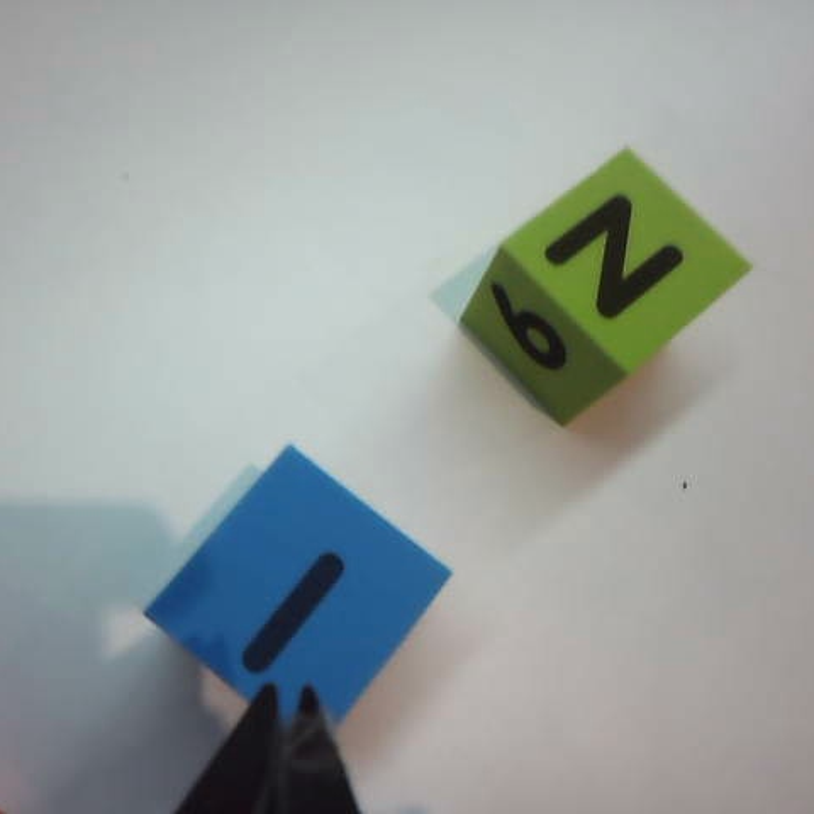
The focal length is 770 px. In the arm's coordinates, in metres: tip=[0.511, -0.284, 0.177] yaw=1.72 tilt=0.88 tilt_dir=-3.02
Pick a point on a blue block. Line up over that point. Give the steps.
Blue block: at (299, 607)
Where the gripper would land: (307, 712)
Offset right in the image: about -0.002 m
Offset up in the image: about 0.022 m
Image right, in the arm's axes = (cos(yaw), sin(yaw)) = (cos(1.72), sin(1.72)) = (-0.149, 0.989)
Image up, in the arm's axes = (-sin(yaw), cos(yaw)) = (-0.989, -0.149)
Move = offset right * image right + offset up * image up = -0.002 * (-0.149, 0.989) + 0.022 * (-0.989, -0.149) = (-0.021, -0.005) m
Goal = tip + move = (0.511, -0.284) + (-0.021, -0.005) = (0.490, -0.289) m
Distance to move = sqrt((-0.021)^2 + (-0.005)^2) = 0.022 m
Lined up already (within 0.02 m)? 0.022 >= 0.02, so no
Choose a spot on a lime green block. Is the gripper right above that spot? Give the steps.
Lime green block: at (601, 280)
Where the gripper would land: (307, 712)
Offset right in the image: about 0.074 m
Offset up in the image: about 0.108 m
Image right, in the arm's axes = (cos(yaw), sin(yaw)) = (cos(1.72), sin(1.72)) = (-0.149, 0.989)
Image up, in the arm's axes = (-sin(yaw), cos(yaw)) = (-0.989, -0.149)
Move = offset right * image right + offset up * image up = 0.074 * (-0.149, 0.989) + 0.108 * (-0.989, -0.149) = (-0.118, 0.057) m
Goal = tip + move = (0.511, -0.284) + (-0.118, 0.057) = (0.393, -0.227) m
Distance to move = sqrt((-0.118)^2 + 0.057^2) = 0.131 m
Lined up (within 0.02 m)? 0.131 >= 0.02, so no
